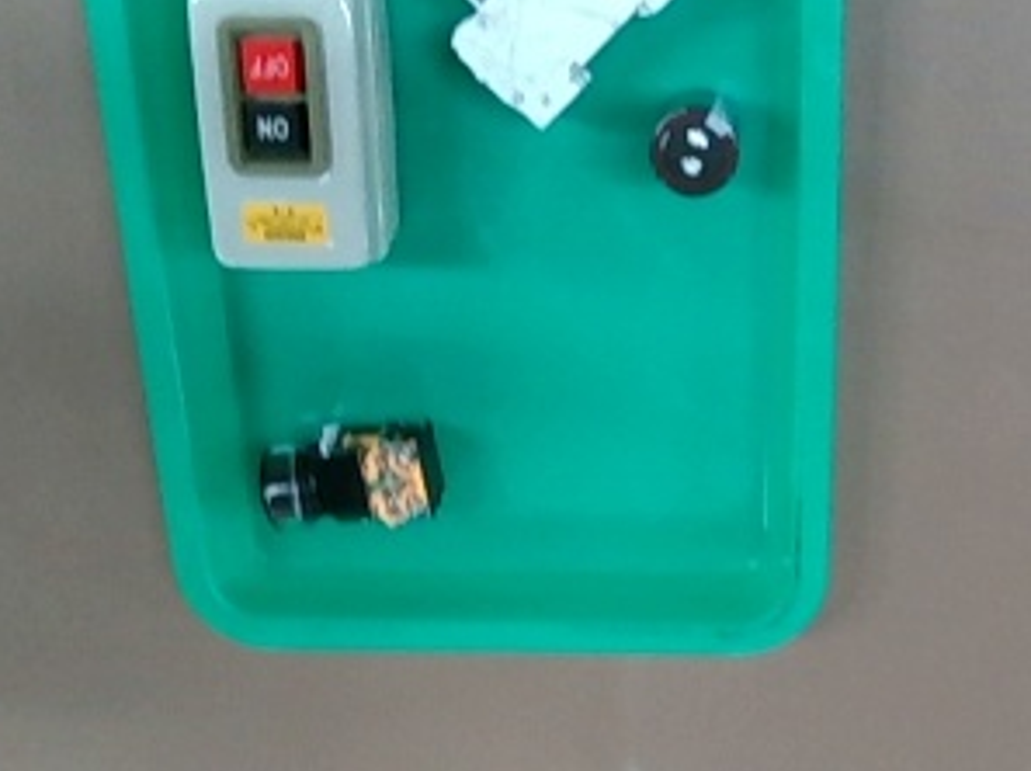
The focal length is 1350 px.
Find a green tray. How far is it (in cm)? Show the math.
Location: (612, 342)
Edges: (119, 203), (838, 203)
Size in the image = 838 − 119 = 719 px
True size ≈ 25.7 cm
Distance = focal length × true size / size in the image = 1350 × 25.7 / 719 = 48.3 cm
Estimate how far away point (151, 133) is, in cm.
47.6
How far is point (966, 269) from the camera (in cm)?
50.7
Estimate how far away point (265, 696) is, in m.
0.59
